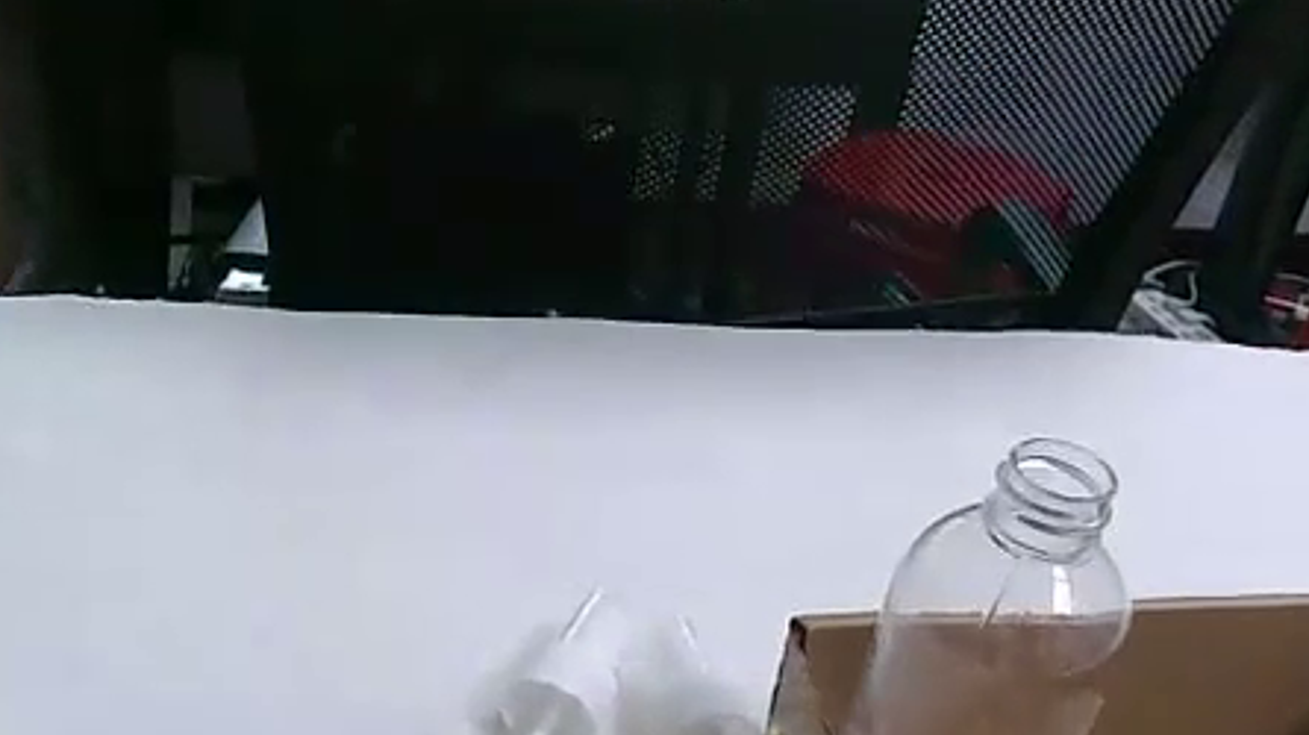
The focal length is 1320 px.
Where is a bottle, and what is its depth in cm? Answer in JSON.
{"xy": [1007, 601], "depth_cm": 24.0}
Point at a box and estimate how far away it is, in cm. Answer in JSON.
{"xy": [1269, 727], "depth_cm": 33.4}
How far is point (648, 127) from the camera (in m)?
0.642
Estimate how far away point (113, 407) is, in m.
0.444
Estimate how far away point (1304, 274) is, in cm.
253.5
